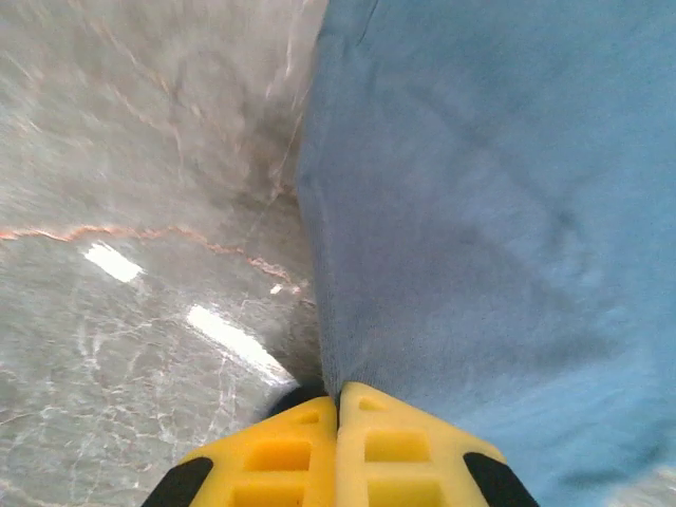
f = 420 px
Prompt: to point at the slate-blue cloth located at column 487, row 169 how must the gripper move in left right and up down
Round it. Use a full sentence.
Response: The horizontal and vertical correction to target the slate-blue cloth is 5 cm to the right and 4 cm up.

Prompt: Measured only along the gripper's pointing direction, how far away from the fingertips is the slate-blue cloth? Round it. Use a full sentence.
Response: For the fingertips to be even with the slate-blue cloth, the arm must advance 7 cm.

